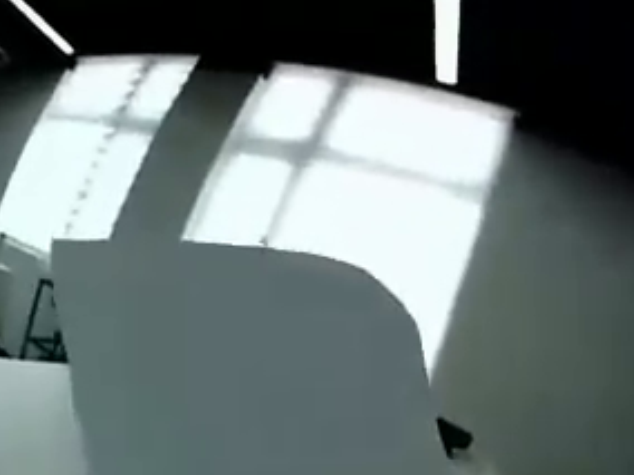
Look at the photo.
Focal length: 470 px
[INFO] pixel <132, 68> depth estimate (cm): 375
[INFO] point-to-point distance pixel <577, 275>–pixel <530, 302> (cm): 32
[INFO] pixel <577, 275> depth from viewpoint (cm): 231
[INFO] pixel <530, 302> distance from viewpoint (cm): 234
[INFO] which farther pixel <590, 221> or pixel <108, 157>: pixel <108, 157>
